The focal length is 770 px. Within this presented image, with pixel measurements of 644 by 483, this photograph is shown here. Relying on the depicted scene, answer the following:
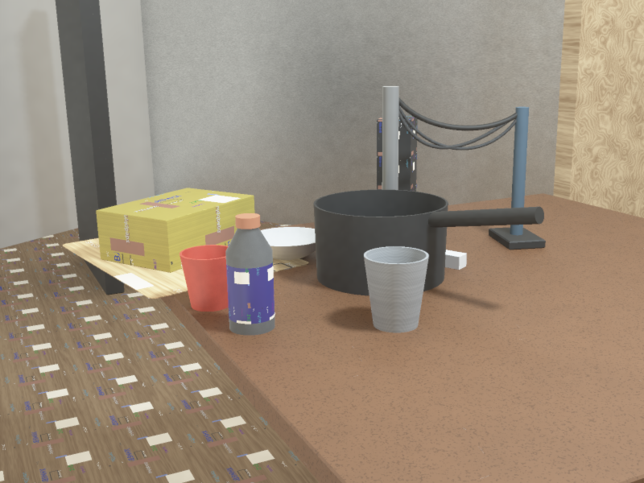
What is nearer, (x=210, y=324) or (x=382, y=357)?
(x=382, y=357)

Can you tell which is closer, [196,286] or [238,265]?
[238,265]

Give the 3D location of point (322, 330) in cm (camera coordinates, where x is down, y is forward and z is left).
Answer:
(11.1, 95.9, -0.1)

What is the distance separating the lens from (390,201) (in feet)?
4.072

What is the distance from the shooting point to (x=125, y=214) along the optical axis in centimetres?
123.0

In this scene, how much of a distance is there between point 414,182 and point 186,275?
54.2 centimetres

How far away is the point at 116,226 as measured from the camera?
1.247m

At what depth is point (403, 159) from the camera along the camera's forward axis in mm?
1351

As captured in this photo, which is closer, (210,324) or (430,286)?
(210,324)

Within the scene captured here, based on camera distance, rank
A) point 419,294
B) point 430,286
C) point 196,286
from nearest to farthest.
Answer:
point 419,294 < point 196,286 < point 430,286

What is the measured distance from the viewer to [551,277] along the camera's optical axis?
3.784 ft

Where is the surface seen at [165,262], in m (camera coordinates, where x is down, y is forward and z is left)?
(0.032, 1.205, 0.245)

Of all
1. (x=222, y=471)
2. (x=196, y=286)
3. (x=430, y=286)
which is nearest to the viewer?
(x=196, y=286)

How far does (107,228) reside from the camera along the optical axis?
1259mm

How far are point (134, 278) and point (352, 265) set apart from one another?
347 mm

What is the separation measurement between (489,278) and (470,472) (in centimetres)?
54.3

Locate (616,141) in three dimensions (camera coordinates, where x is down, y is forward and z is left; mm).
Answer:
(-275, 2108, -807)

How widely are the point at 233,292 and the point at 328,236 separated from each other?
20.8 cm

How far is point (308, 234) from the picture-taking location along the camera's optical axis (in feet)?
4.367

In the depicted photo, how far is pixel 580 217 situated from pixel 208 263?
846 millimetres

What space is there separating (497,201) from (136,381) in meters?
1.246

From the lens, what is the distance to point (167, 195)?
4.521ft

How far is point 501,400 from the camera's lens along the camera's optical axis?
76.6 centimetres
